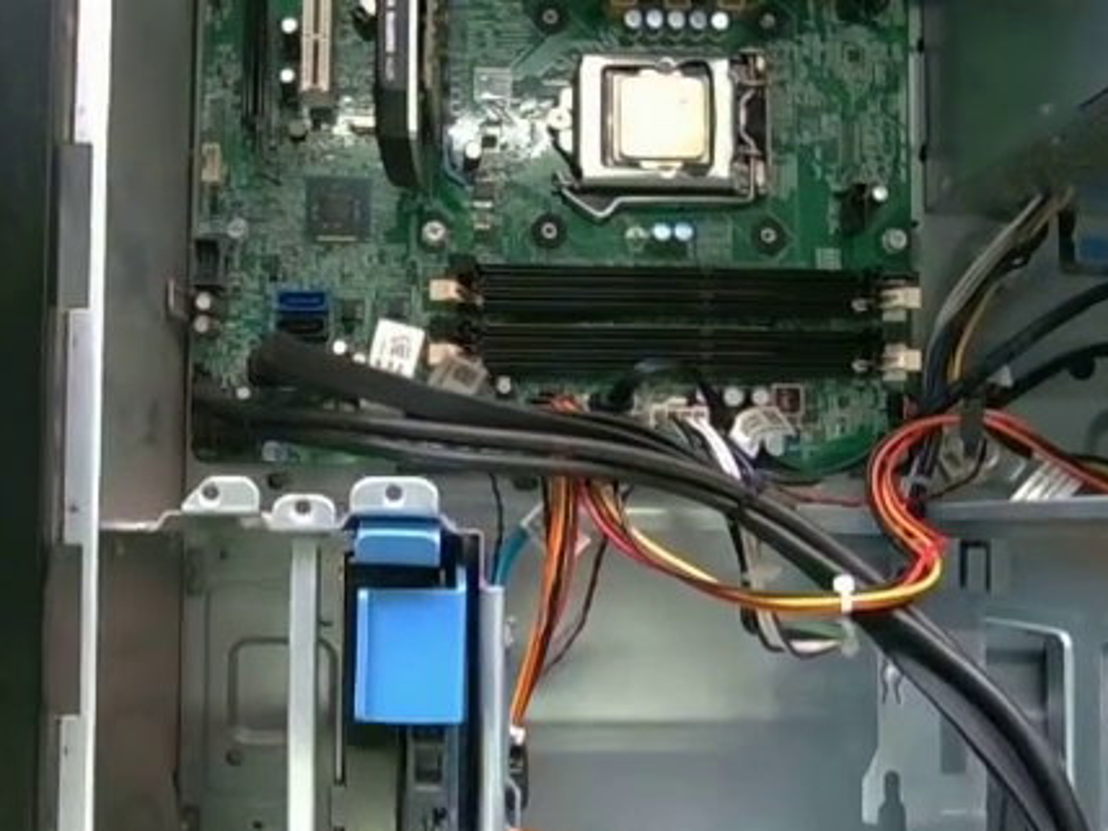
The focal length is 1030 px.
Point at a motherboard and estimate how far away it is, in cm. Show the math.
Location: (557, 120)
Edges: (195, 161), (909, 161)
Apparent size = 909 − 195 = 714 px
Physical size ≈ 24.4 cm
Distance = focal length × physical size ÷ apparent size = 1030 × 24.4 ÷ 714 = 35.2 cm
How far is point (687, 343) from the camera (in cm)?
33.9
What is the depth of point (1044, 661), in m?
0.347
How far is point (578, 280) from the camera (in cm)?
33.9
